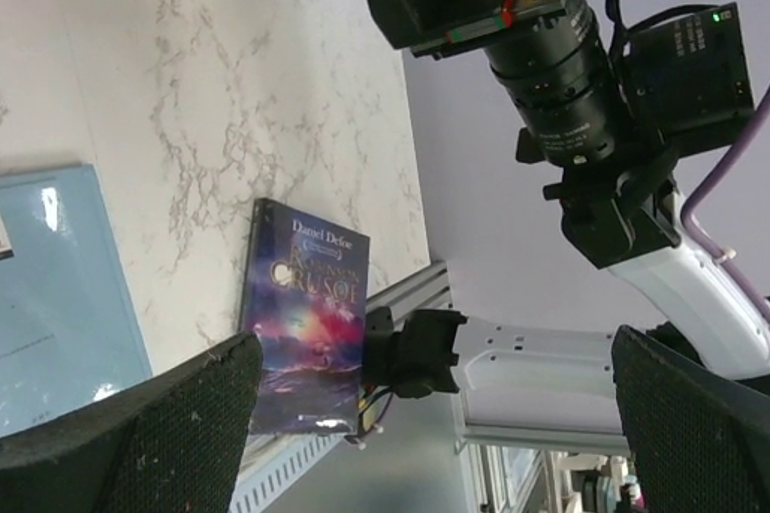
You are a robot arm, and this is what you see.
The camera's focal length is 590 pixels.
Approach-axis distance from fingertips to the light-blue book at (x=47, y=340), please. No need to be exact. 12cm
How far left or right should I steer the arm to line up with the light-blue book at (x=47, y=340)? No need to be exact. 25cm left
